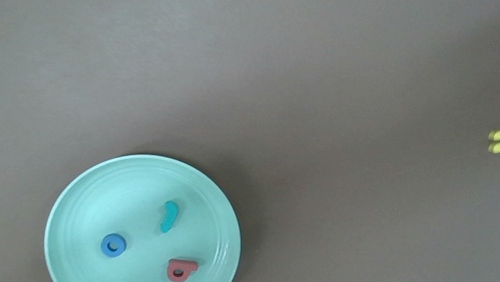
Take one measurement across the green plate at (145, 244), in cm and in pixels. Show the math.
Actual span ≈ 19.7 cm
Endpoints: (44, 244), (240, 244)
Span in the image = 240 − 44 = 196 px
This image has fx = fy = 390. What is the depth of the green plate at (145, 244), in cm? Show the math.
Depth = focal length × actual span / span in the image = 390 × 19.7 / 196 = 39.2 cm
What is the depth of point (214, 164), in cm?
40.5
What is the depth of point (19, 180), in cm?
38.6
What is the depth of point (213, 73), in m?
0.38
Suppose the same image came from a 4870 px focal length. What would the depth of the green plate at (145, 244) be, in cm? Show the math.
Depth = focal length × actual span / span in the image = 4870 × 19.7 / 196 = 489.5 cm
